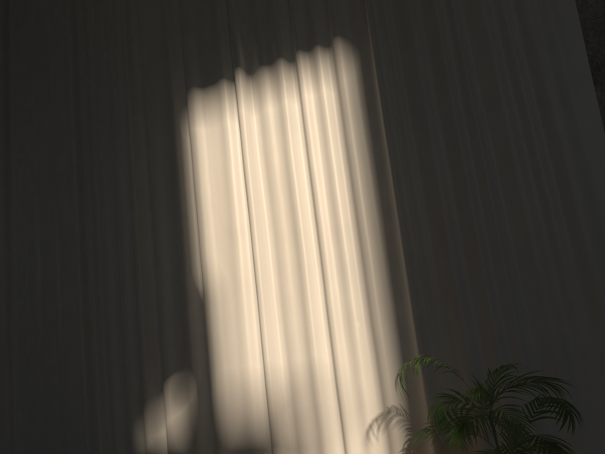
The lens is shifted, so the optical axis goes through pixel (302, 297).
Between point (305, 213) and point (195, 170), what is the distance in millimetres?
1278

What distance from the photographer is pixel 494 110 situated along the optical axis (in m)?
4.21

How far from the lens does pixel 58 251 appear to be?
5.84 m

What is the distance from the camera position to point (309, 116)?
482 centimetres

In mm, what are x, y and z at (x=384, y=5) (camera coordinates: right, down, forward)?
(736, -2622, 4670)

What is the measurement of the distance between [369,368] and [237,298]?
55.7 inches

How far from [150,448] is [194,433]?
0.53 m

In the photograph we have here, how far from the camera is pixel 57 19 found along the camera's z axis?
20.5 ft

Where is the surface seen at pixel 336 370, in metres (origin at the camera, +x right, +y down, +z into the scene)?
(0.29, 0.63, 4.45)

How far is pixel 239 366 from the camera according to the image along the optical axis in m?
4.84

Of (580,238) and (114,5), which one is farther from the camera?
(114,5)

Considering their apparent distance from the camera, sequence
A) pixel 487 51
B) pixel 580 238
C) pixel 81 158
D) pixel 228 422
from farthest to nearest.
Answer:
pixel 81 158 > pixel 228 422 > pixel 487 51 > pixel 580 238

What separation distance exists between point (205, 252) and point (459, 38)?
293 cm

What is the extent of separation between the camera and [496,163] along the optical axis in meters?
4.18

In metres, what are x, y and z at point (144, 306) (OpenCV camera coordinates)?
(-1.61, 0.09, 5.29)

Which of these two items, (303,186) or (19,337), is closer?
(303,186)

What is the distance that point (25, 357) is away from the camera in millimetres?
5905

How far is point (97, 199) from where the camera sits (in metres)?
5.76

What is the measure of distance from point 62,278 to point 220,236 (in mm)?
2024

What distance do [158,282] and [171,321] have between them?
1.40 ft

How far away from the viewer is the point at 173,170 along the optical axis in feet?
17.5

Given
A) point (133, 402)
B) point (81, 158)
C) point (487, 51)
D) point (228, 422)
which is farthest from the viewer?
point (81, 158)
